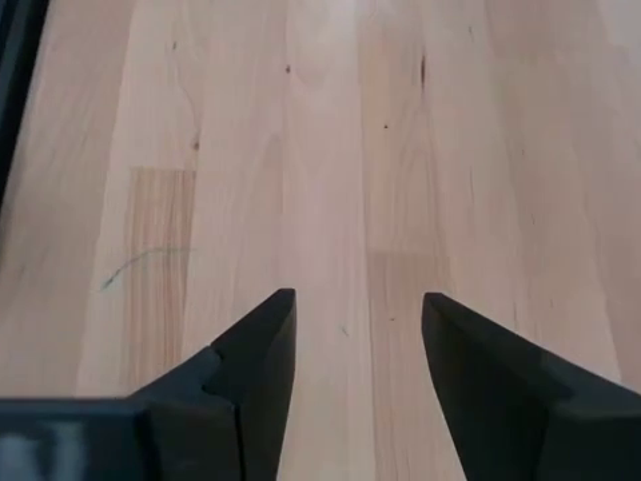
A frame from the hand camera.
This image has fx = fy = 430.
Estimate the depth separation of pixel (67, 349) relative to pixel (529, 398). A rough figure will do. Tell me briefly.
About 140 mm.
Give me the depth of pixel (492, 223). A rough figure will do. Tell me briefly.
Around 258 mm.
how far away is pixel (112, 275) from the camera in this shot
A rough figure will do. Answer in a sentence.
I'd estimate 215 mm.
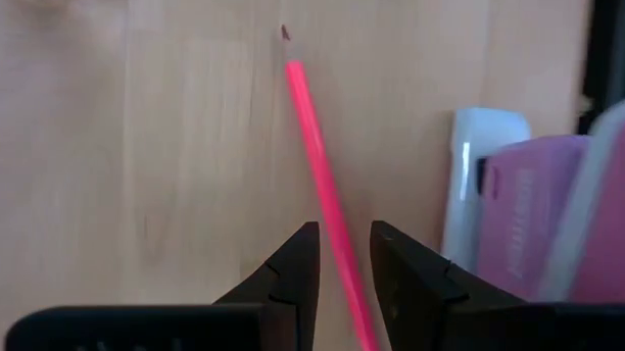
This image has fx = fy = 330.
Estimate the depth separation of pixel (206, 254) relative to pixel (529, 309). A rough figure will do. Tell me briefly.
About 95 mm.
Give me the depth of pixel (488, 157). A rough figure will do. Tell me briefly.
Around 121 mm.
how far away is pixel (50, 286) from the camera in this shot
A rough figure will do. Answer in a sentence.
I'd estimate 125 mm.
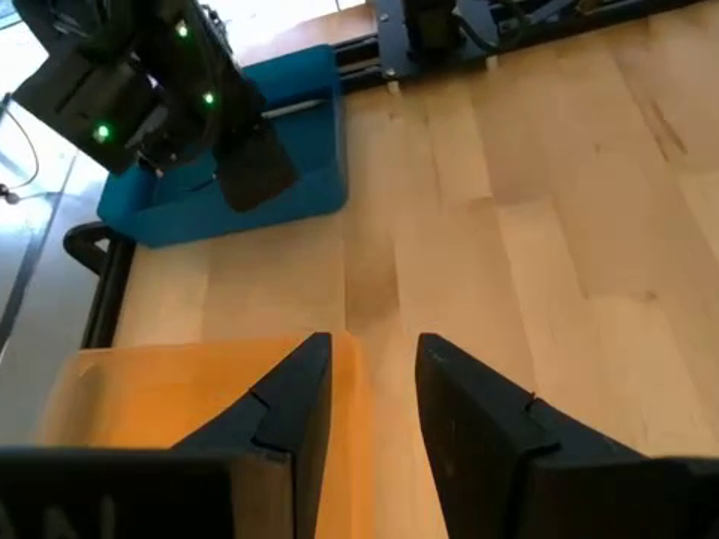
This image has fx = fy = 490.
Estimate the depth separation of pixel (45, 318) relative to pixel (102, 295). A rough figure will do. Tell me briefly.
About 1207 mm.
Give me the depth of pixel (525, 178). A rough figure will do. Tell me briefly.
Around 446 mm.
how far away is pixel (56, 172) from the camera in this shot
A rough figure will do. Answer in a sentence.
I'd estimate 2158 mm.
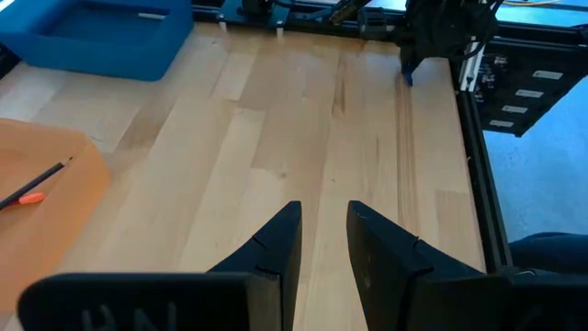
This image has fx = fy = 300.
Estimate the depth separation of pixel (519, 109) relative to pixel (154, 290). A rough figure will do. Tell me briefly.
About 565 mm.
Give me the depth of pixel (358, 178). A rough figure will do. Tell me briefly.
Around 380 mm.
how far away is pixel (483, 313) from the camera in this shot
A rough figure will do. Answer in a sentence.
I'd estimate 38 mm.
